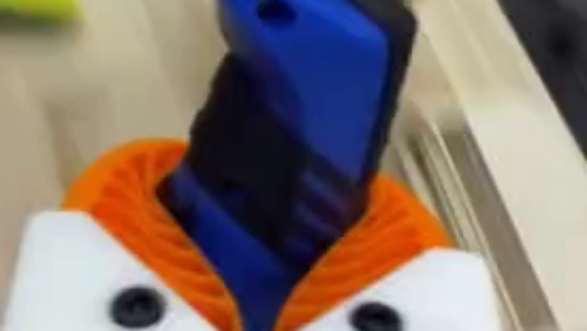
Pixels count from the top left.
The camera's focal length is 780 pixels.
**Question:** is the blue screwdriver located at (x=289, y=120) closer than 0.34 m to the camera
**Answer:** Yes.

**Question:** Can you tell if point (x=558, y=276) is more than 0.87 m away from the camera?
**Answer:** No.

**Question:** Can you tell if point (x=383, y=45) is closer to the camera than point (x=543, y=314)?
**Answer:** Yes.

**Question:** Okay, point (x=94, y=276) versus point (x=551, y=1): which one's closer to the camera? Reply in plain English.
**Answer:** Between point (x=94, y=276) and point (x=551, y=1), the one closer to the camera is point (x=94, y=276).

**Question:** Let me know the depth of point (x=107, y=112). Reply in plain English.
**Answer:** In camera coordinates, point (x=107, y=112) has a depth of 0.54 m.

